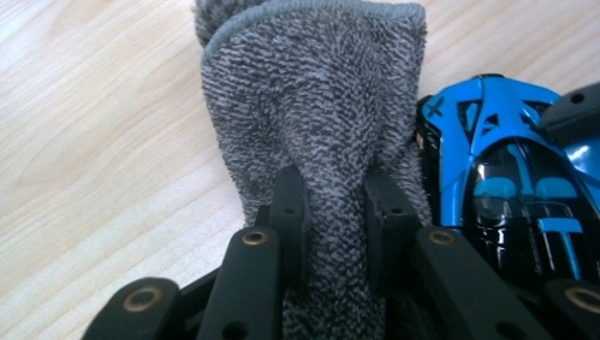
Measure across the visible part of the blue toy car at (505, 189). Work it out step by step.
Actual size ≈ 5.2 cm
Edge pixels: (433, 213), (573, 167)
Size in pixels = √((573 − 433)² + (213 − 167)²) = 147 px
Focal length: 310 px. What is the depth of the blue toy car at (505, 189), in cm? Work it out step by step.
Distance = focal length × actual size ÷ size in pixels = 310 × 5.2 ÷ 147 = 11.0 cm
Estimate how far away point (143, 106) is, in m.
0.15
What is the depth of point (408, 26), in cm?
9.5
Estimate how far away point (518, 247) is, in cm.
9.1
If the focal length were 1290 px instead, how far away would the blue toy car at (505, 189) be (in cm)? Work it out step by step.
Distance = focal length × actual size ÷ size in pixels = 1290 × 5.2 ÷ 147 = 45.6 cm
